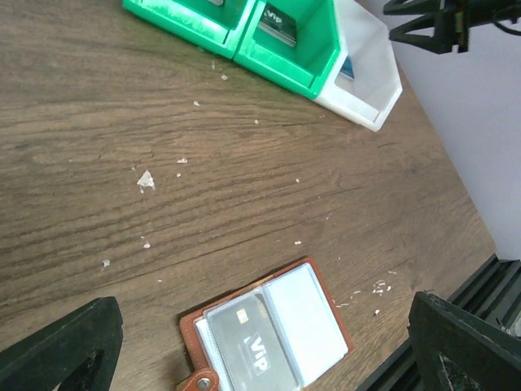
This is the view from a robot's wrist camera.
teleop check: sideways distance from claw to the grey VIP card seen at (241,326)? That's 1.9cm left.
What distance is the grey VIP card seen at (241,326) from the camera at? Estimated at 26.6cm.
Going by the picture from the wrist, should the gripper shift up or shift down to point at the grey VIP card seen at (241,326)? In the picture, down.
